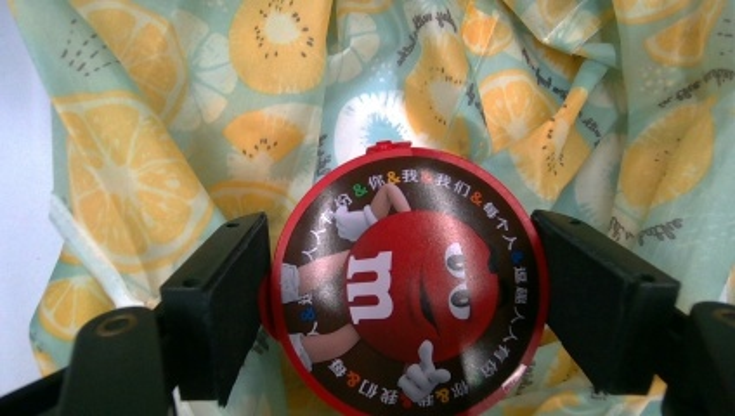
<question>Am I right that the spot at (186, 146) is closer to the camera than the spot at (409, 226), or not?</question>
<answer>Nope.</answer>
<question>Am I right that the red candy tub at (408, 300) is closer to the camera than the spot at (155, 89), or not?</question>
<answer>Yep.</answer>
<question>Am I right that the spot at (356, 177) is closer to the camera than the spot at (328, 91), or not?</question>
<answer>Yep.</answer>
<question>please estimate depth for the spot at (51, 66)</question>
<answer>4.0 inches.</answer>
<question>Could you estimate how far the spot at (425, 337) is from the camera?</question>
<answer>3.3 inches.</answer>
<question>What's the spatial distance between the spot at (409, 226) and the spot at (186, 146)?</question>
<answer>4.0 inches.</answer>
